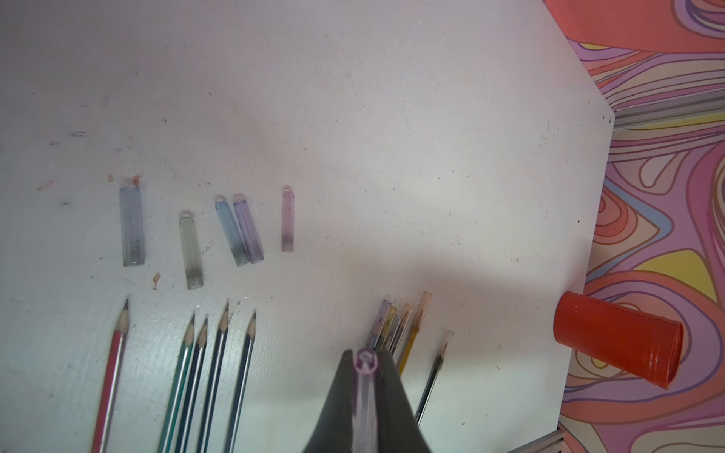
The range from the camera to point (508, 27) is 14 in.
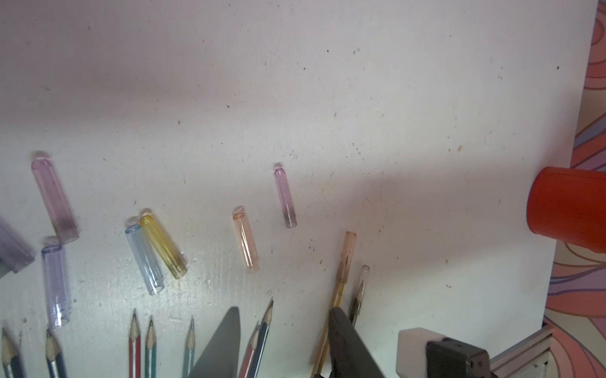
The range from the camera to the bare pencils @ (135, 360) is 7 in.
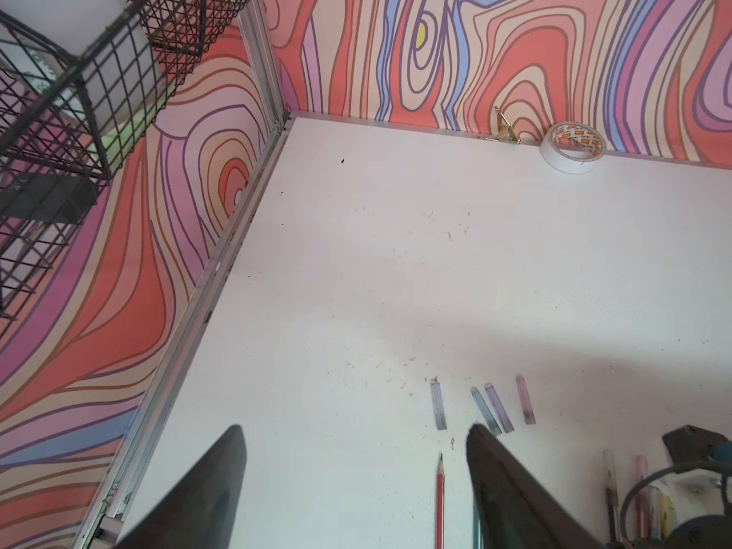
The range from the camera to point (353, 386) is 14 in.
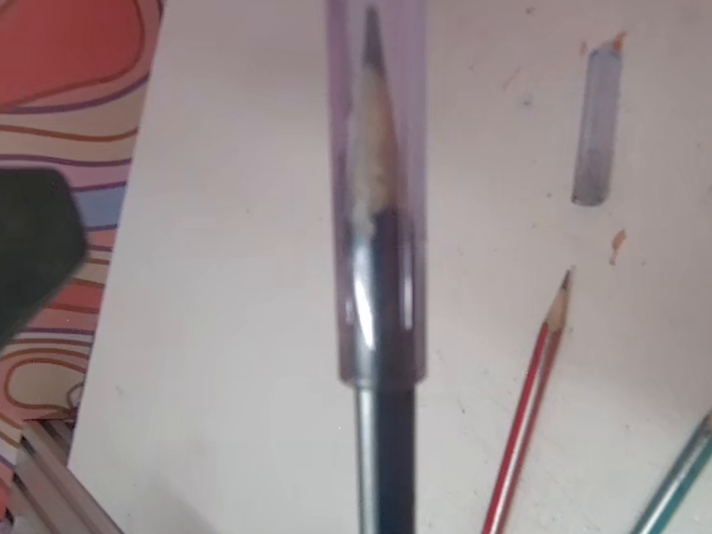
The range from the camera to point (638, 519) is 7 in.
